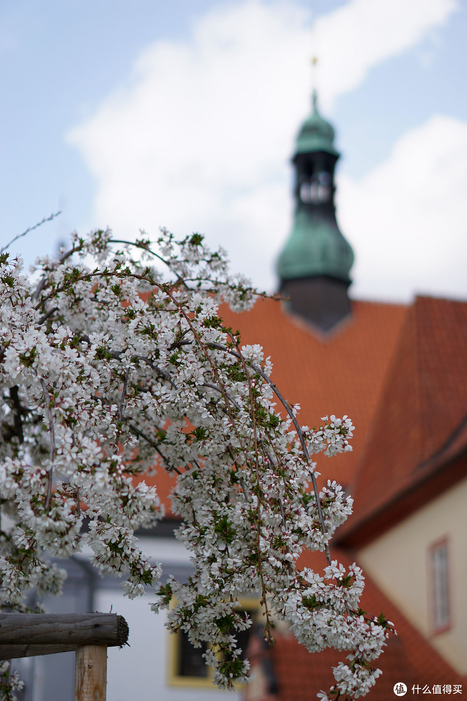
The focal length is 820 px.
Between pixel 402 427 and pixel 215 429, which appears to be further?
pixel 402 427

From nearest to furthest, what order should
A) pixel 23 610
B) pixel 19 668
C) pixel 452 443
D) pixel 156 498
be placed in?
pixel 156 498 → pixel 23 610 → pixel 19 668 → pixel 452 443

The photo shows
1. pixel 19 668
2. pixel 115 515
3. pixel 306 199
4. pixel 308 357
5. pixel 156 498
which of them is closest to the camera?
pixel 115 515

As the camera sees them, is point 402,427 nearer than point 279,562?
No

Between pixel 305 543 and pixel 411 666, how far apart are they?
8086mm

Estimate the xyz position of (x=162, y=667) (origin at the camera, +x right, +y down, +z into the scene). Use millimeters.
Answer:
(-1170, 5244, 13562)

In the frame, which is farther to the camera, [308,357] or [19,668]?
[308,357]

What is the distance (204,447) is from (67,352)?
827 mm

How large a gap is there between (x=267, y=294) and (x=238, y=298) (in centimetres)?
19

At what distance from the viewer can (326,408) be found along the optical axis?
15656mm

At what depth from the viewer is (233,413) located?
3502mm

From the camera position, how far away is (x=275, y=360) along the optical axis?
1683cm

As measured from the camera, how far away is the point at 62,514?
2.74 m

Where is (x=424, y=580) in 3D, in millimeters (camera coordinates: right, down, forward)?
(2585, 3106, 11094)

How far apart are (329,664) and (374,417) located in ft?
15.4

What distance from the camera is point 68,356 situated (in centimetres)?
311

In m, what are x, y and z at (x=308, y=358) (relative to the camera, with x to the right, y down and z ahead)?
(1.59, 0.18, 17.38)

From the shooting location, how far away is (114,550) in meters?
3.21

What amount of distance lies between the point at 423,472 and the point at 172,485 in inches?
195

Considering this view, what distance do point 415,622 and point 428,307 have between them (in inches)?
200

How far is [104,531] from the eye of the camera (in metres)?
3.18

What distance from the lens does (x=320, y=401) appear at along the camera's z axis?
1584 cm

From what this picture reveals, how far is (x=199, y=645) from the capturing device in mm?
3527
